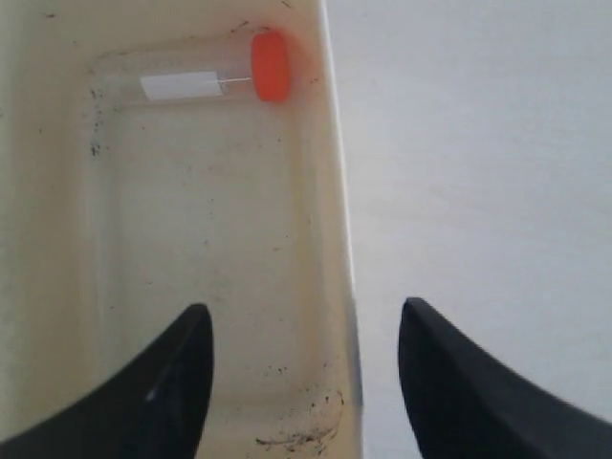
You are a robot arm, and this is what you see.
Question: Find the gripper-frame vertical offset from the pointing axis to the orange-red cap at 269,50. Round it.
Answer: Up: 6 cm.

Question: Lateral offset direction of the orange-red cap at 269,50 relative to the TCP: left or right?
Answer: Left.

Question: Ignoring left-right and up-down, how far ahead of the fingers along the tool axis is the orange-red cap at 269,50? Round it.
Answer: ~16 cm.

